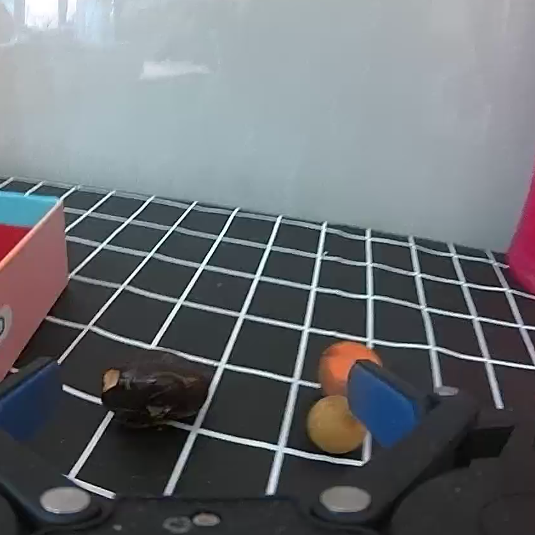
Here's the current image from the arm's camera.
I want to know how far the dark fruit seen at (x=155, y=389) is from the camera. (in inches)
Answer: 7.2 in
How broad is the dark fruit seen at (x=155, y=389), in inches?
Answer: 1.2 in
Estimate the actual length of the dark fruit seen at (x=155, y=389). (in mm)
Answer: 46 mm
